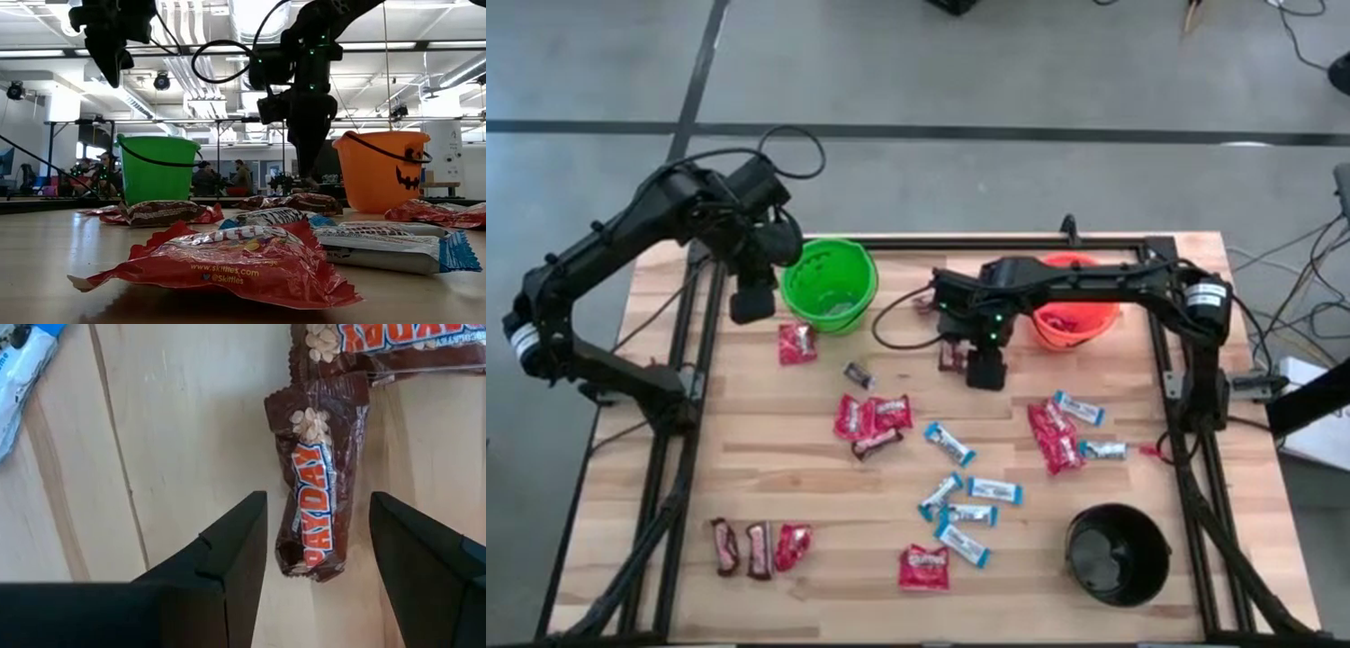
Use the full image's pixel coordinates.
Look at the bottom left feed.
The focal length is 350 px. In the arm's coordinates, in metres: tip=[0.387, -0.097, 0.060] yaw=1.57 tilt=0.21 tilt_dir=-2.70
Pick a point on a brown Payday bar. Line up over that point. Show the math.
Brown Payday bar: at (318, 480)
Where the gripper would land: (328, 487)
Offset right in the image ≈ -0.004 m
Offset up in the image ≈ 0.003 m
Image right, in the arm's axes = (cos(yaw), sin(yaw)) = (cos(1.57), sin(1.57)) = (0.001, 1.000)
Image up, in the arm's axes = (-sin(yaw), cos(yaw)) = (-1.000, 0.001)
Move = offset right × image right + offset up × image up = -0.004 × (0.001, 1.000) + 0.003 × (-1.000, 0.001) = (-0.003, -0.004) m
New position = tip + move = (0.387, -0.097) + (-0.003, -0.004) = (0.384, -0.101) m
Distance to move = √((-0.003)² + (-0.004)²) = 0.005 m
Already lined up (within 0.02 m)? 0.005 < 0.02, so yes
